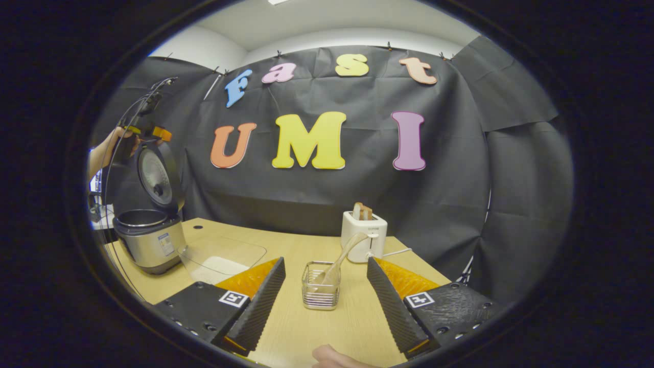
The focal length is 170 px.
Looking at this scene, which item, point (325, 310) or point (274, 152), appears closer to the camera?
point (325, 310)

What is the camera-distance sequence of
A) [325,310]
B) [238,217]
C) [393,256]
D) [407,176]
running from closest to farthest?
[325,310], [393,256], [407,176], [238,217]

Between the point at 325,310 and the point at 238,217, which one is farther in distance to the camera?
the point at 238,217

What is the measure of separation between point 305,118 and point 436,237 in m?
0.91

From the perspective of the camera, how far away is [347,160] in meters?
0.72

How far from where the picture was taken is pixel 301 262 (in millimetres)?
504

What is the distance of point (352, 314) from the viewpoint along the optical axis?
258 mm

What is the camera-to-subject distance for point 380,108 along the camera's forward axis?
2.157ft

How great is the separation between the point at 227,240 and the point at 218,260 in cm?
19.8

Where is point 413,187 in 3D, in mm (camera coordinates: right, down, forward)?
(394, -58, 672)

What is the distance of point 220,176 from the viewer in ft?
2.73

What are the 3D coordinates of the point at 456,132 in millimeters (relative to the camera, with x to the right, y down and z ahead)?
(644, -370, 574)

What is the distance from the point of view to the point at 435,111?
583 mm

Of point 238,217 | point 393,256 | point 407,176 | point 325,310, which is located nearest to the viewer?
point 325,310

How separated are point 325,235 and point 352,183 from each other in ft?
0.97

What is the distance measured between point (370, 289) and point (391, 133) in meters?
0.68

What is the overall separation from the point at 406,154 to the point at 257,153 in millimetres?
715

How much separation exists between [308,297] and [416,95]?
997 millimetres

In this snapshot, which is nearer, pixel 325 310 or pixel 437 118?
pixel 325 310

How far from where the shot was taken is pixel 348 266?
1.615ft

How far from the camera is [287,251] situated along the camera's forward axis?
593mm

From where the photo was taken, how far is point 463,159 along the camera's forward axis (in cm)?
58.1

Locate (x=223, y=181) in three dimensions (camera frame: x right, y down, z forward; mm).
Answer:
(-576, -114, 830)
